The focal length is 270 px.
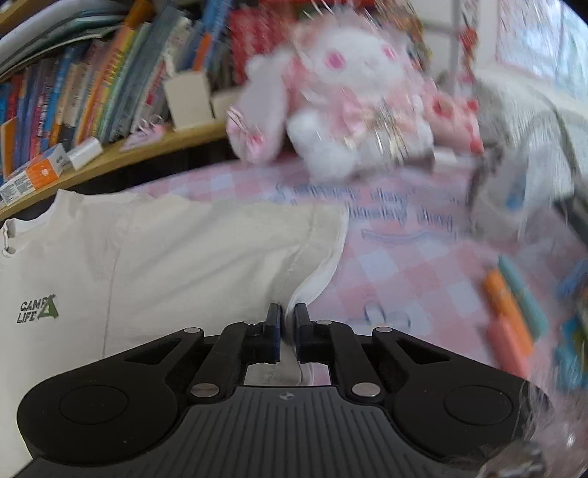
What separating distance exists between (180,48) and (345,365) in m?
0.383

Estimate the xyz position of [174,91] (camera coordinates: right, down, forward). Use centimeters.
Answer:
(-13.1, -18.4, 27.2)

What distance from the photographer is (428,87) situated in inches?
9.25

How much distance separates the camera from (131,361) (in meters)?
0.062

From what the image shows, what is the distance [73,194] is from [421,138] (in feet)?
1.397

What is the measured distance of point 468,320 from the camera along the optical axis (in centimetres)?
15.4

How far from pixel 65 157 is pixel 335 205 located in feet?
1.351

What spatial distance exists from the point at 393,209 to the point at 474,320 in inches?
4.80

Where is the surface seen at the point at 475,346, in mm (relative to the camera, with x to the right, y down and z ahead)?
(126, 67, 140)

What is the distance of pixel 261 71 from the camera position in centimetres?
24.2

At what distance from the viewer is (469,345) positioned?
0.467 ft

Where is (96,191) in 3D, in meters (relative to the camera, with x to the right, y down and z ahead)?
(-0.266, -0.076, 0.317)

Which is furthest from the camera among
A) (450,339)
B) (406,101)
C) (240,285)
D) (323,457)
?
(406,101)

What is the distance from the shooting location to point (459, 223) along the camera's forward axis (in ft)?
0.703

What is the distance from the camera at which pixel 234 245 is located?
22.2 cm

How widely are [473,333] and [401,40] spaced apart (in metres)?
0.276

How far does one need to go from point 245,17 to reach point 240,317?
338mm

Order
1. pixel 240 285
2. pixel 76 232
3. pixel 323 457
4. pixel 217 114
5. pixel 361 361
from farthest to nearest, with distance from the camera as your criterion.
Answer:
pixel 217 114
pixel 76 232
pixel 240 285
pixel 361 361
pixel 323 457

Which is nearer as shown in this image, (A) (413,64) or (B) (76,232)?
(A) (413,64)

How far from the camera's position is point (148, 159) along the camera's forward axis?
0.323m

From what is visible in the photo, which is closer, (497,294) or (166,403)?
(166,403)

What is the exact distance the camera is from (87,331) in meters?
0.172

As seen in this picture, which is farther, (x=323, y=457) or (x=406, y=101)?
(x=406, y=101)
